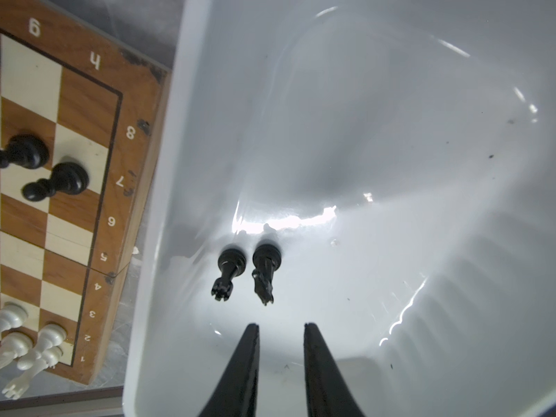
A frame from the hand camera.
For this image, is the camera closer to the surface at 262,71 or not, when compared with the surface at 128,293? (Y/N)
Y

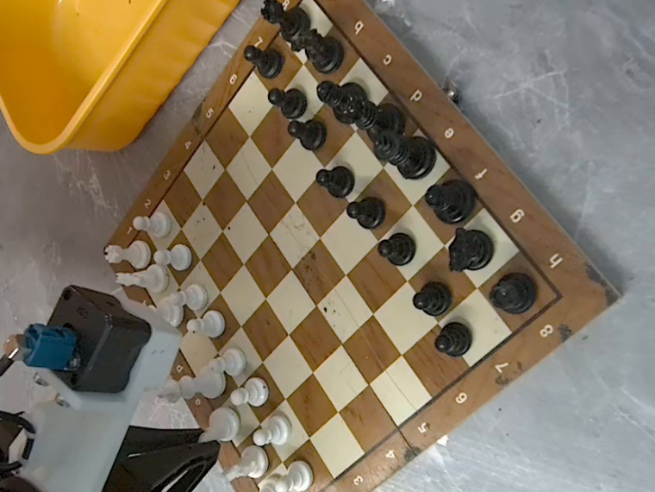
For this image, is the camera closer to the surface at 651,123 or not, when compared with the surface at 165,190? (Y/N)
Y

